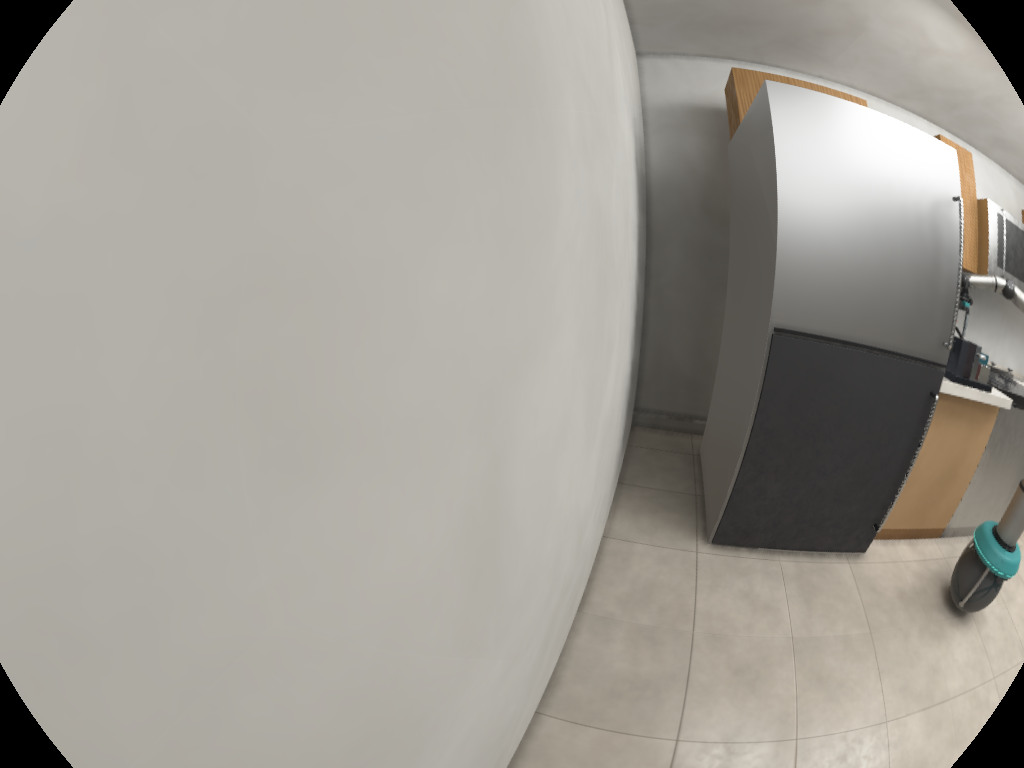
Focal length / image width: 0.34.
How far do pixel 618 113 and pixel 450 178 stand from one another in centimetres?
75.8

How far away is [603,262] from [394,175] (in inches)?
17.81

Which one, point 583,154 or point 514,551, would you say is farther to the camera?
point 583,154

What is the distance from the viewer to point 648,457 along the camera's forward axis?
1.991 meters

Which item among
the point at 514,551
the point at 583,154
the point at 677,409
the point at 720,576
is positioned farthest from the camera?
the point at 677,409

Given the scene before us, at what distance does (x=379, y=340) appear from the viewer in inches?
4.36

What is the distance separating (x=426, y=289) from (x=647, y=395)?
2.400 meters

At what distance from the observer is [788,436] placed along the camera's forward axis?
1003 mm

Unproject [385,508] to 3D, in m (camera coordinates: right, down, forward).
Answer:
(-0.048, 0.047, 0.122)

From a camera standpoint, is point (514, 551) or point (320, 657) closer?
point (320, 657)

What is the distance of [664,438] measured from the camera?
7.175ft

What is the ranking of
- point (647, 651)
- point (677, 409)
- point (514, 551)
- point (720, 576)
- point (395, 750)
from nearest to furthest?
point (395, 750) < point (514, 551) < point (647, 651) < point (720, 576) < point (677, 409)

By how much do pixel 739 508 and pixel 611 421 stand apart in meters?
0.836

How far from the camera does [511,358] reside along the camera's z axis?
0.713 feet

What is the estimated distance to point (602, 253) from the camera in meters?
0.486

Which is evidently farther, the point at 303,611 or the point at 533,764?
the point at 533,764

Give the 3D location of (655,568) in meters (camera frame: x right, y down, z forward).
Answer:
(0.585, 0.752, 1.215)

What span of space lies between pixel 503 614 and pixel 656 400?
2.270 m

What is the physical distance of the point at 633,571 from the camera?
1.217 metres

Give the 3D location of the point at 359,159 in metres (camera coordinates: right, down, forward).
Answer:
(-0.047, -0.069, 0.086)

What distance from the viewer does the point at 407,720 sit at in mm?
137

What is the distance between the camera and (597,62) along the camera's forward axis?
15.14 inches

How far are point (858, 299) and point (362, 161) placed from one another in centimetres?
140.9
